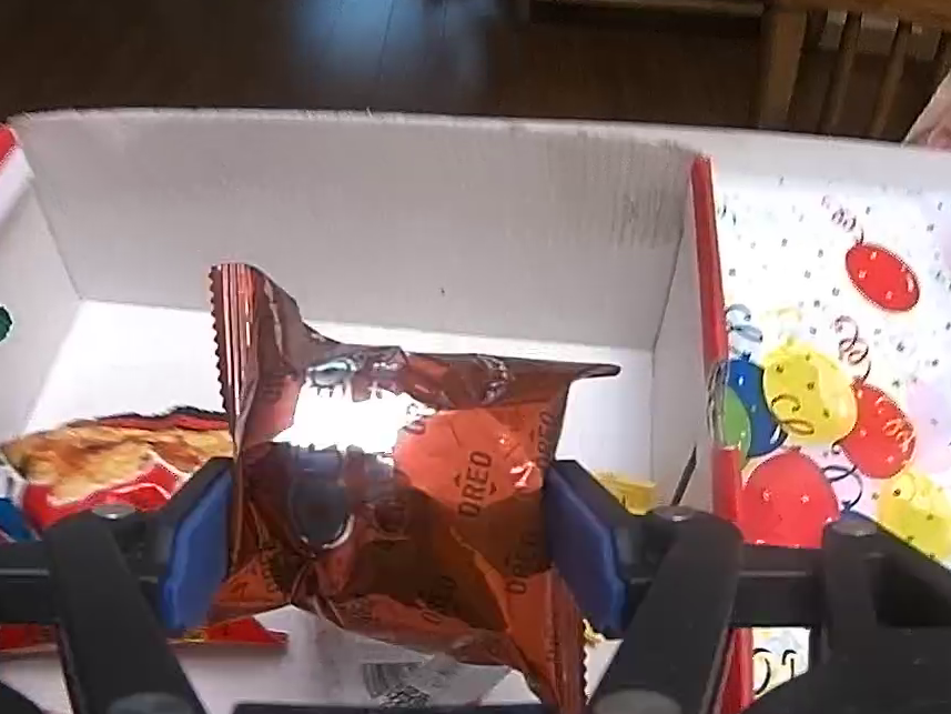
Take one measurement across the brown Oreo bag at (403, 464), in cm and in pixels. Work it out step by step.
True size ≈ 5.0 cm
Endpoints: (358, 632), (434, 355)
Size in pixels = √((434 − 358)² + (632 − 355)²) = 287 px
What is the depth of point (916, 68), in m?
0.73
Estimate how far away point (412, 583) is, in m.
0.13
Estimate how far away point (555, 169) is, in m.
0.29
